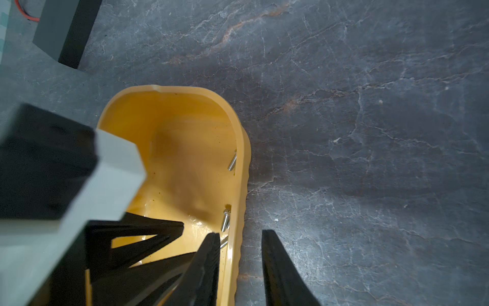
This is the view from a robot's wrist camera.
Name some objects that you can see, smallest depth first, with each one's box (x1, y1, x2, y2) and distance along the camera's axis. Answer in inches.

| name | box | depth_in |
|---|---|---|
| small metal screw | [221, 209, 230, 233] | 7.6 |
| yellow plastic bin | [98, 85, 251, 306] | 8.5 |
| black rectangular box | [33, 0, 102, 69] | 11.1 |

